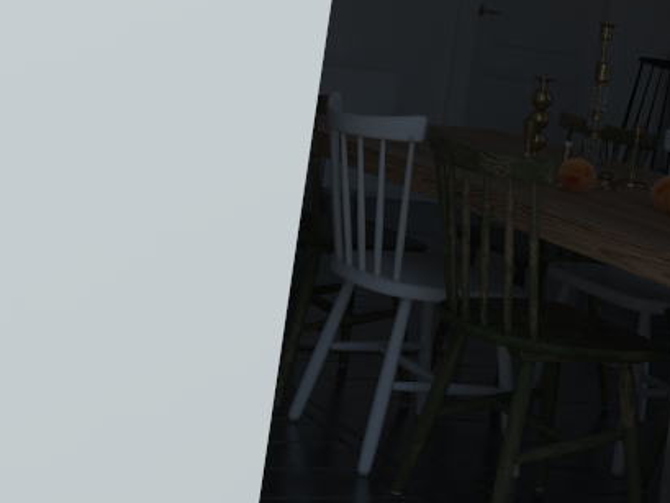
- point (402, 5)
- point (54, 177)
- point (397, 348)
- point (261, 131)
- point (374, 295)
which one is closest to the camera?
point (54, 177)

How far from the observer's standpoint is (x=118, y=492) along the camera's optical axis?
1185 mm

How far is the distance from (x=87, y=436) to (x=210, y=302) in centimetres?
14

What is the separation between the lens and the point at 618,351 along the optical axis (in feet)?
10.3

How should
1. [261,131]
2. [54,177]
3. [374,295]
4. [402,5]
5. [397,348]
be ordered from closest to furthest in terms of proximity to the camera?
[54,177], [261,131], [397,348], [374,295], [402,5]

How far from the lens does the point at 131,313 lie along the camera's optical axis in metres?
1.16

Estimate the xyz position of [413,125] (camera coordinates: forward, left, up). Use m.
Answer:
(3.37, -0.18, 0.29)

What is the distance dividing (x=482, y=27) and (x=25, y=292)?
24.4 feet

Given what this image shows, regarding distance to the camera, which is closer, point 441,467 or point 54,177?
point 54,177

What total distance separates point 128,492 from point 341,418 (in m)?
2.75

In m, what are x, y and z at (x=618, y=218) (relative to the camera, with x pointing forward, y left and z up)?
(3.08, -0.59, 0.07)

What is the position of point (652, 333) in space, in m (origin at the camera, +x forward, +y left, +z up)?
(5.69, -1.19, -0.29)

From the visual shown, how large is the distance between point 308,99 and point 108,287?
0.22m

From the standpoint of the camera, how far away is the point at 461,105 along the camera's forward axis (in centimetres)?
830

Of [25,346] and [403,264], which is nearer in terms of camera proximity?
[25,346]

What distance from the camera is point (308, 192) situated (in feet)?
14.9

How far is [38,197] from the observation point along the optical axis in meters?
1.10

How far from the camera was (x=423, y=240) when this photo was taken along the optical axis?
7.02 metres

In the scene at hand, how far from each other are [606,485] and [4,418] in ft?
9.25

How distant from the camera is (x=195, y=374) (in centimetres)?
119

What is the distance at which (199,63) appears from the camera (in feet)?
3.72

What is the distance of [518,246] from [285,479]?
123cm

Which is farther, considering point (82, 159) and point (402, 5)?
point (402, 5)
